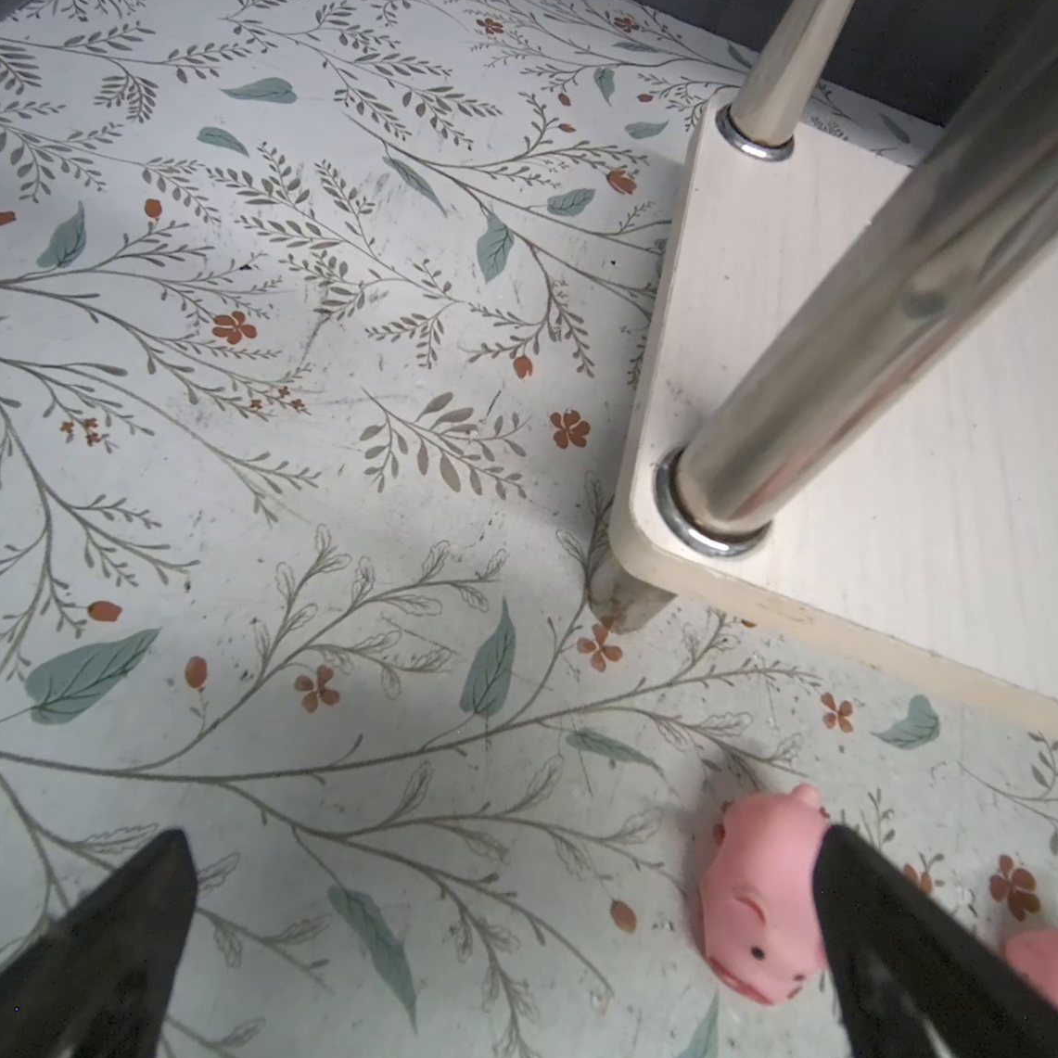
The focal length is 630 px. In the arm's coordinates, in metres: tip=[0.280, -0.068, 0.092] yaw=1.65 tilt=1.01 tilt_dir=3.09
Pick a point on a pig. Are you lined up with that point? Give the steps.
Pig: at (758, 914)
Going straight down, the gripper lands at: (436, 883)
Gap right in the picture ≈ 0.076 m
Gap up in the picture ≈ -0.007 m
Picture right, in the arm's axes = (cos(yaw), sin(yaw)) = (cos(1.65), sin(1.65)) = (-0.079, 0.997)
Picture up, in the arm's axes = (-sin(yaw), cos(yaw)) = (-0.997, -0.079)
Move = gap right · picture right + gap up · picture up = 0.076 · (-0.079, 0.997) + (-0.007) · (-0.997, -0.079) = (0.001, 0.076) m
New position = tip + move = (0.280, -0.068) + (0.001, 0.076) = (0.281, 0.008) m
Distance to move = √(0.001² + 0.076²) = 0.076 m
Lined up (within 0.02 m)? 0.076 ≥ 0.02, so no
